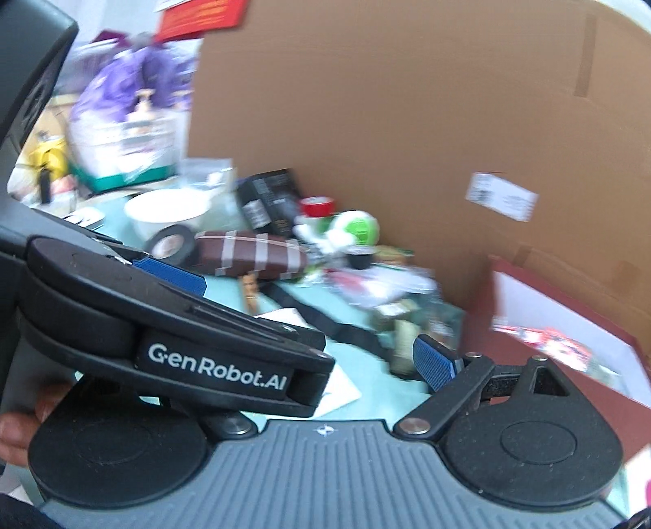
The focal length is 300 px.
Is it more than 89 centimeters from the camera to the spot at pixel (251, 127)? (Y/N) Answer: N
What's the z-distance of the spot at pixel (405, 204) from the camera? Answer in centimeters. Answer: ~39.9 centimeters
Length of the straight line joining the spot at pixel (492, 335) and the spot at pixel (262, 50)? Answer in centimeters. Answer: ~51.6 centimeters
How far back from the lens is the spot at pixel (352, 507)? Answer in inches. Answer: ~1.4 inches
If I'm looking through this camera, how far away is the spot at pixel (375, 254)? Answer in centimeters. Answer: ~34.5 centimeters
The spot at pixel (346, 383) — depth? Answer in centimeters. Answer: ~23.9 centimeters
